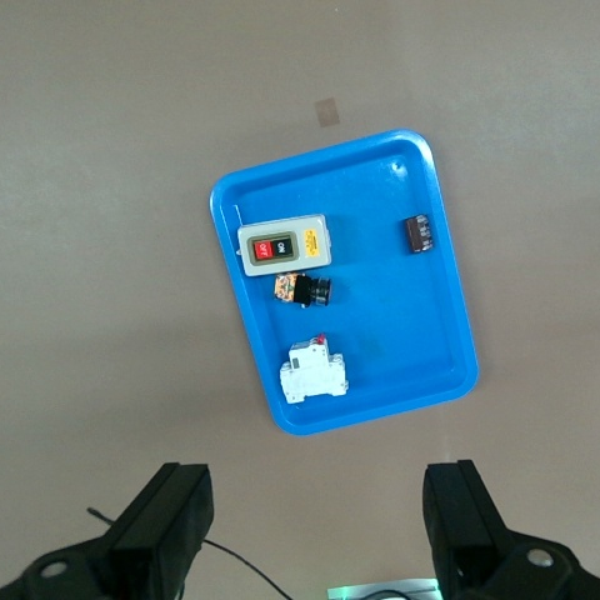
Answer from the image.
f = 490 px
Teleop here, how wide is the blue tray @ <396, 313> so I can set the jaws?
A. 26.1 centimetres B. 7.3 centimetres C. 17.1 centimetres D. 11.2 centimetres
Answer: A. 26.1 centimetres
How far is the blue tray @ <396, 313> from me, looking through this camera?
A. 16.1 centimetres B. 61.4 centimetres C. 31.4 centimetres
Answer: B. 61.4 centimetres
